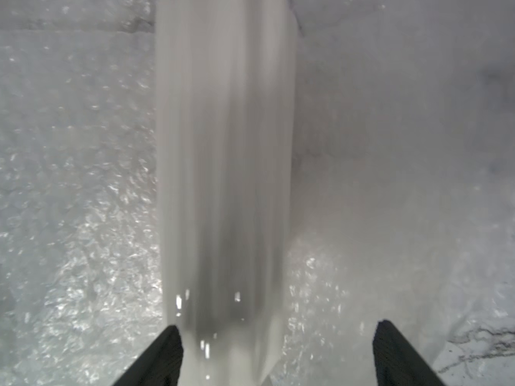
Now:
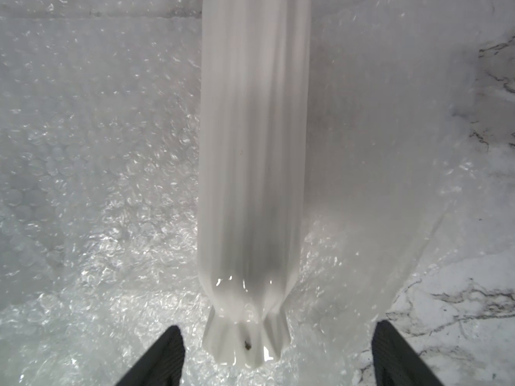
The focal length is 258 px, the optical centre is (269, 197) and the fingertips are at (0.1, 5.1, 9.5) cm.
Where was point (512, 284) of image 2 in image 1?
out of view
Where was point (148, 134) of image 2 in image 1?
[112, 177]
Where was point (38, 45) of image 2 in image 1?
out of view
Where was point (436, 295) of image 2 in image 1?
[441, 337]
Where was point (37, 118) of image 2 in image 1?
out of view
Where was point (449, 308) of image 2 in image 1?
[455, 349]
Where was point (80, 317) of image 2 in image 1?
out of view
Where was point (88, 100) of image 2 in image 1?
[34, 135]
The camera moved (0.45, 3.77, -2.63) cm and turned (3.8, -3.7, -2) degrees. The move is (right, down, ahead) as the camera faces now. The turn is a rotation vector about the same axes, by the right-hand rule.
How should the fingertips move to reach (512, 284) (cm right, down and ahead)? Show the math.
Match in image 1: out of view, so can't triangulate
Estimated depth ~ 18.1 cm
Right of the camera ~ 17.1 cm
Down from the camera ~ 5.7 cm
From the fingertips = (right, down, depth) - fingertips = (17.1, 5.7, 18.1) - (0.1, 5.1, 9.5) = (17.0, 0.6, 8.6) cm
Would closing now pinch that exact spot? no
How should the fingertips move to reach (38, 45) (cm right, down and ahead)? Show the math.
Match in image 1: out of view, so can't triangulate
Estimated depth ~ 18.8 cm
Right of the camera ~ -16.8 cm
Down from the camera ~ -10.4 cm
From the fingertips = (right, down, depth) - fingertips = (-16.8, -10.4, 18.8) - (0.1, 5.1, 9.5) = (-16.9, -15.5, 9.3) cm
Would closing now pinch that exact spot? no
